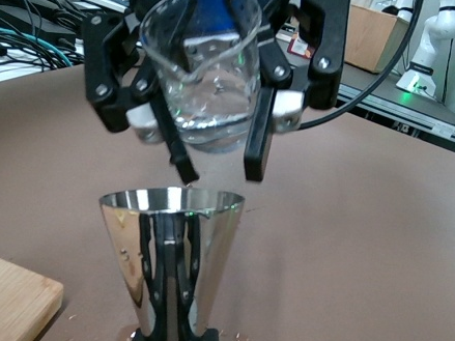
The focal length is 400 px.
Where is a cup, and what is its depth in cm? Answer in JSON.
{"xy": [199, 34], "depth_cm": 18.8}
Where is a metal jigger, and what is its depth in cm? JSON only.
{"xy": [171, 232], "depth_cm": 10.1}
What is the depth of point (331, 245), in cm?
44.2
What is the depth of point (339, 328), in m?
0.325
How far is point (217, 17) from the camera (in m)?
0.184
